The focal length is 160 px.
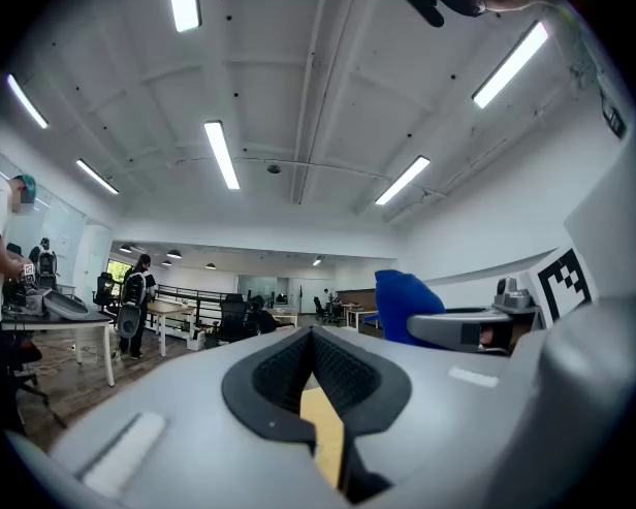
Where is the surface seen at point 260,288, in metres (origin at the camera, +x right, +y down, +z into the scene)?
(-1.989, 1.198, 5.159)

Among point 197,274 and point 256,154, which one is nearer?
point 256,154

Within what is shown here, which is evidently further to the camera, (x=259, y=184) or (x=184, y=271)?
(x=184, y=271)

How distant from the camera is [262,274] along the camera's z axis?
16.995 ft

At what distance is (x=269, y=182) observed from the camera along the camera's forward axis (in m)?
3.222

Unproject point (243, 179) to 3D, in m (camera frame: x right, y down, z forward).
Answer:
(-1.665, -1.691, 3.056)

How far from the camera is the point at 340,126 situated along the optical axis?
1978 millimetres

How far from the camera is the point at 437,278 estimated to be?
3094mm

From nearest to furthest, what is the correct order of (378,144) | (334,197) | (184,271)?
(378,144) → (334,197) → (184,271)

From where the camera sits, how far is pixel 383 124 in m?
1.862

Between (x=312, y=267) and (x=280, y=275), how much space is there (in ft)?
3.904

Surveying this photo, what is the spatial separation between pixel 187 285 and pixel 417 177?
23.925 feet

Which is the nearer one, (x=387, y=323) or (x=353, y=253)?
(x=387, y=323)

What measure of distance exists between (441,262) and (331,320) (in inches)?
163.03

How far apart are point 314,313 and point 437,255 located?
14.088ft

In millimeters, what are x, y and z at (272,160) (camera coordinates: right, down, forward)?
(-636, -1321, 1927)

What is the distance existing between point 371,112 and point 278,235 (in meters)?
2.928

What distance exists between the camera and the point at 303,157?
8.416 feet

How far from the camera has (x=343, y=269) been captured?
6011 mm

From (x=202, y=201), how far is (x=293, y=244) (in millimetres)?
2509

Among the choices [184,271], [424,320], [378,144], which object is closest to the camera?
[424,320]

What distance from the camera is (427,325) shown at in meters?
0.132

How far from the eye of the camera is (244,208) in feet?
11.100
